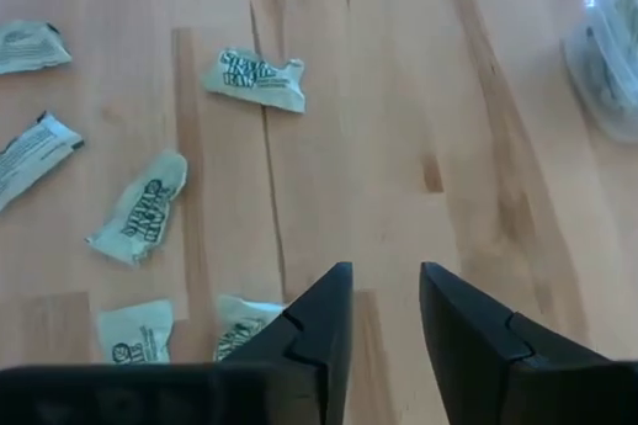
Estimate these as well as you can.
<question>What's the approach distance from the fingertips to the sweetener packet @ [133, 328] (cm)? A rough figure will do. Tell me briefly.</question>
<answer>Approximately 5 cm.</answer>
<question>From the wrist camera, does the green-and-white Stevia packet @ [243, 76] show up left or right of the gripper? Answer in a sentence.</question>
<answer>I'm going with left.</answer>
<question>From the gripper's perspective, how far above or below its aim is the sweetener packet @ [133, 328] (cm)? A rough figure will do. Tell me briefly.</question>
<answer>5 cm down.</answer>
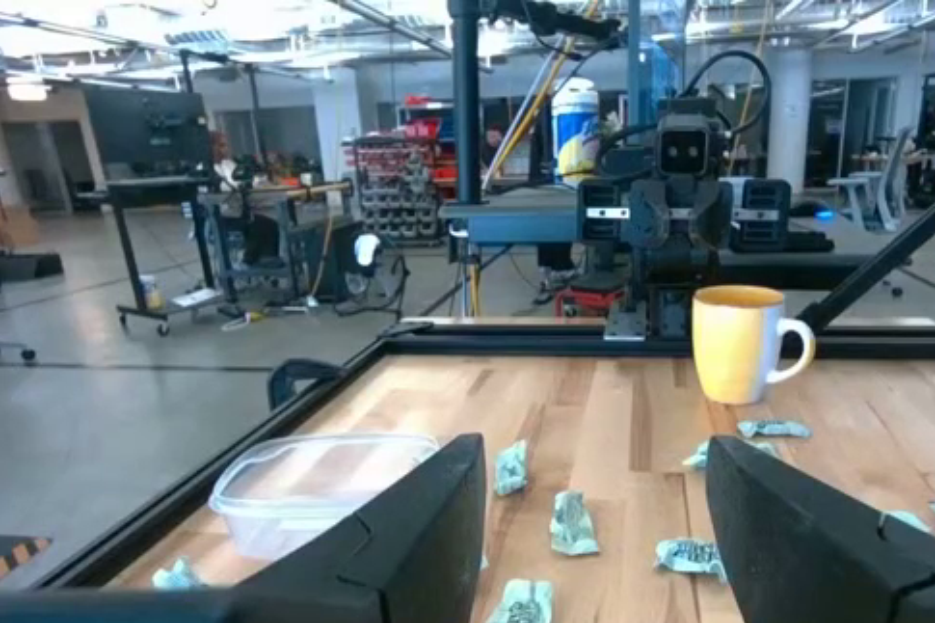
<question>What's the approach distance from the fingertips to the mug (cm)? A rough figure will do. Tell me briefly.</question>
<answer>Approximately 35 cm.</answer>
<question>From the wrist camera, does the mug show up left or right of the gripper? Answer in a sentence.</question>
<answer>I'm going with right.</answer>
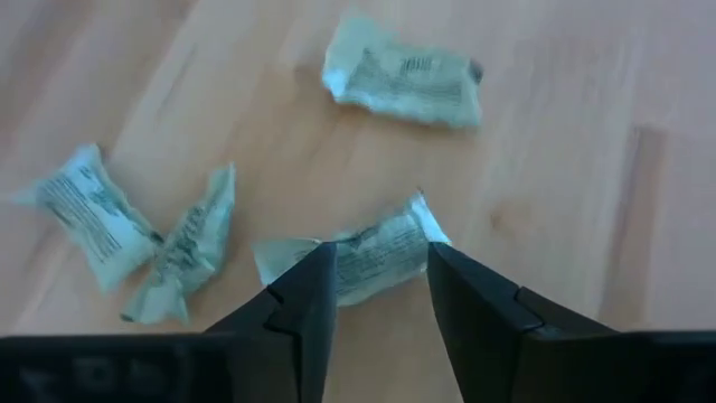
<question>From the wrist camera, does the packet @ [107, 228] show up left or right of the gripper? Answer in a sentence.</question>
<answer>I'm going with left.</answer>
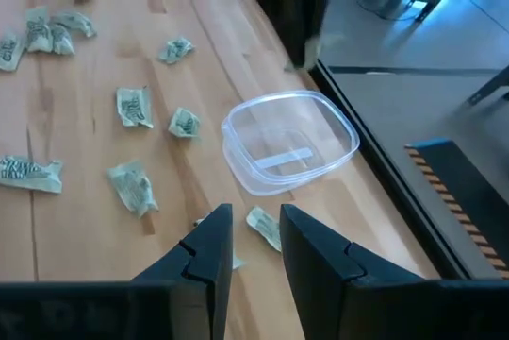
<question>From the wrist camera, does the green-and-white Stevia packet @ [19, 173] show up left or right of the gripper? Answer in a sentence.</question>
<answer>I'm going with left.</answer>
